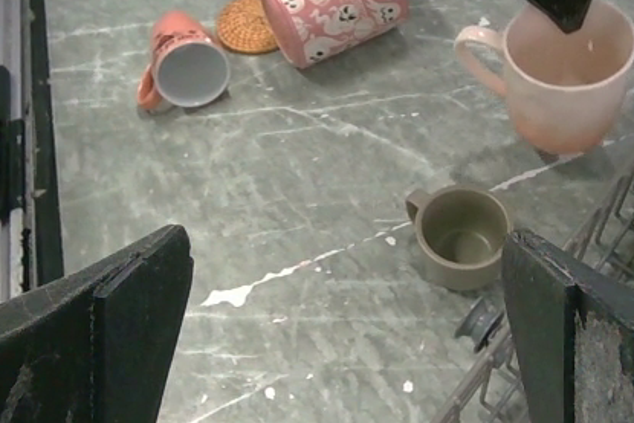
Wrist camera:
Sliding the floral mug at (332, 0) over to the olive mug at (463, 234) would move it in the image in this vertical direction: down.
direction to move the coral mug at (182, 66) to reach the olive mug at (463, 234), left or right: right
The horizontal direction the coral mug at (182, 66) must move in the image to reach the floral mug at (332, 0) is right.
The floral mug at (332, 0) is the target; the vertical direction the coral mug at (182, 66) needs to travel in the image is up.
